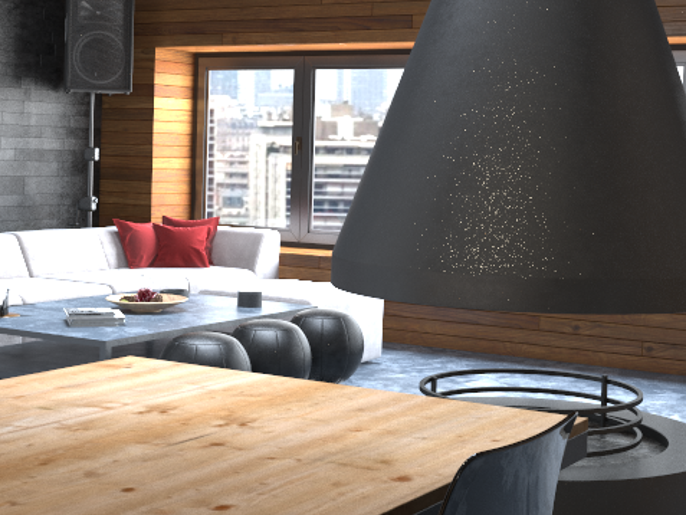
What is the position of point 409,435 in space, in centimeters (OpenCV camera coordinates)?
(12, 32, 235)

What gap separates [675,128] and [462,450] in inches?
59.5

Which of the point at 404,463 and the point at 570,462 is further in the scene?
the point at 570,462

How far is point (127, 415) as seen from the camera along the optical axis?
247 centimetres

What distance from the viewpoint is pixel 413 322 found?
8274mm

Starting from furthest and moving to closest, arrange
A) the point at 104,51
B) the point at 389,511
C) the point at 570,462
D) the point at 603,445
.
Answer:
the point at 104,51, the point at 603,445, the point at 570,462, the point at 389,511

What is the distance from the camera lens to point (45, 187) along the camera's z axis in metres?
9.15

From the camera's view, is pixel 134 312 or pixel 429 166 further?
pixel 134 312

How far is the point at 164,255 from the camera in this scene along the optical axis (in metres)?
8.46

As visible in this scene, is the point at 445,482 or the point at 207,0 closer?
the point at 445,482

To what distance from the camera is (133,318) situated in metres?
6.01

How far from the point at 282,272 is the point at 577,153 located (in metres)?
5.65

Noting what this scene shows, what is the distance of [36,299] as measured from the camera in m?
6.86

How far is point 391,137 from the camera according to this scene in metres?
3.54

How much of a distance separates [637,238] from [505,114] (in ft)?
1.53

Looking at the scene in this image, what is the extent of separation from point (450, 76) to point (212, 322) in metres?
2.78

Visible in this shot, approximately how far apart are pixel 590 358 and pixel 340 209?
2279 millimetres

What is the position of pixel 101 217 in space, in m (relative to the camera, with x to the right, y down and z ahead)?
(-1.81, -0.30, 9.63)

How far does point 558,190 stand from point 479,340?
16.0 feet

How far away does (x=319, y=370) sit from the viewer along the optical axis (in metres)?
6.15

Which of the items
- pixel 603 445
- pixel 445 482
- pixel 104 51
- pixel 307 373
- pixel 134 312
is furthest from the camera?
pixel 104 51

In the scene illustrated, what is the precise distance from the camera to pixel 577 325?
7676 millimetres

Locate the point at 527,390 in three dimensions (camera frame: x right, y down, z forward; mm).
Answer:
(591, 425, 4104)
